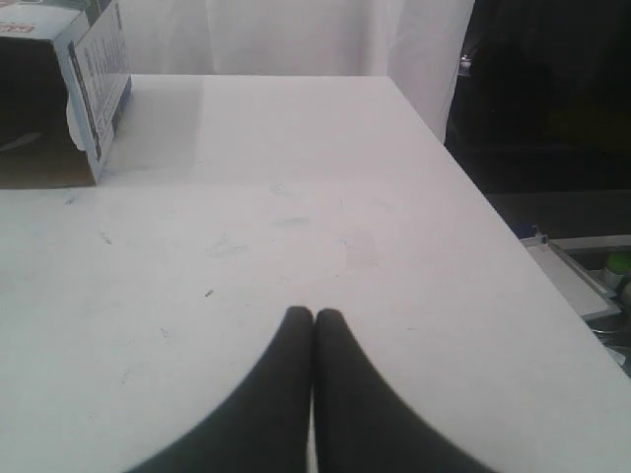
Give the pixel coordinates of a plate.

plate not visible

Identify the one closer to the camera: the point at x=246, y=219 or the point at x=627, y=180.

the point at x=246, y=219

Straight-line distance, the point at x=32, y=195 to the box at x=69, y=94? Round it. Spell it out.

ten centimetres

